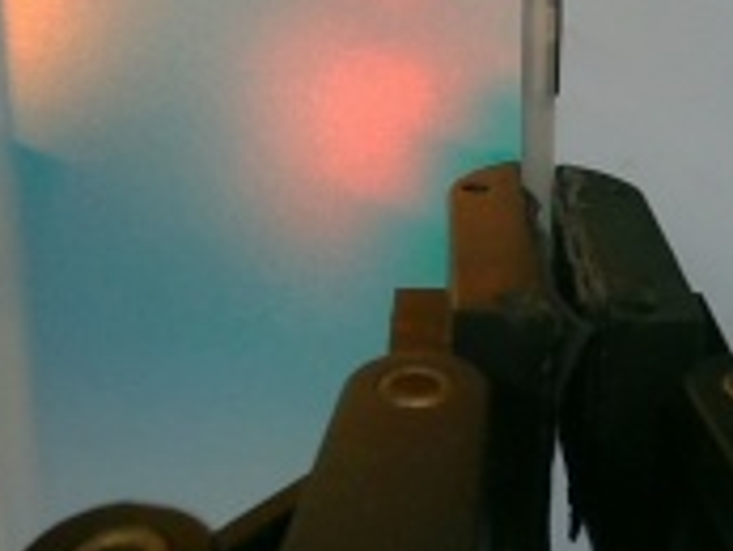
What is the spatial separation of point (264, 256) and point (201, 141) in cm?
1.3

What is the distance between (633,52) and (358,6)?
248mm

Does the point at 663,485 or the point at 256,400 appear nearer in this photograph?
the point at 663,485

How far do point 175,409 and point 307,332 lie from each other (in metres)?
0.017

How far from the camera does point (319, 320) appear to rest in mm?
99

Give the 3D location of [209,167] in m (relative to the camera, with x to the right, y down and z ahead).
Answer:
(-0.016, -0.011, 0.094)

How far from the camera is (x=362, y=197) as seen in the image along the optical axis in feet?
0.306

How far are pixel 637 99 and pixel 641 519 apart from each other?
24.8 cm

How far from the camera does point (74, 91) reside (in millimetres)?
93

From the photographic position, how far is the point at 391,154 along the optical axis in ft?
0.301

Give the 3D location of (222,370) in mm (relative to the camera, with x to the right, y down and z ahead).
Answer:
(-15, 10, 101)

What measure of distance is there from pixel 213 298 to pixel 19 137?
0.025 meters

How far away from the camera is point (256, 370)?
10.1 cm

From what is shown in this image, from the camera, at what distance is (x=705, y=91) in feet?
0.979

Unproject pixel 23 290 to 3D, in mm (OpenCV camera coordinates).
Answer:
(-35, 1, 100)

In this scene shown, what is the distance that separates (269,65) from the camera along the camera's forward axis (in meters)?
0.091

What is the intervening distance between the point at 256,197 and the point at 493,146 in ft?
0.081

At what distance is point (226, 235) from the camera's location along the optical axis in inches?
3.78

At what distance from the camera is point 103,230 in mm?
97
